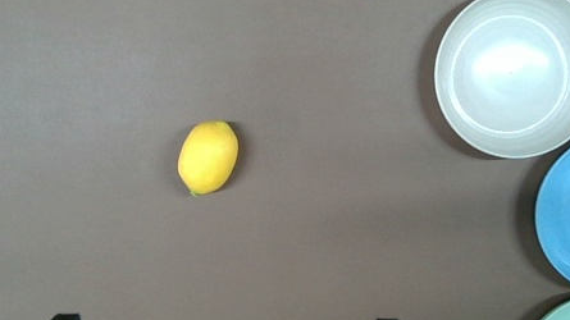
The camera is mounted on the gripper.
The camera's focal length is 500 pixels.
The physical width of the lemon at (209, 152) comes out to 6.0 cm.
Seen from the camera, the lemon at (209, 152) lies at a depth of 54.8 cm.
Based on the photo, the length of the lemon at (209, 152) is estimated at 8.9 cm.
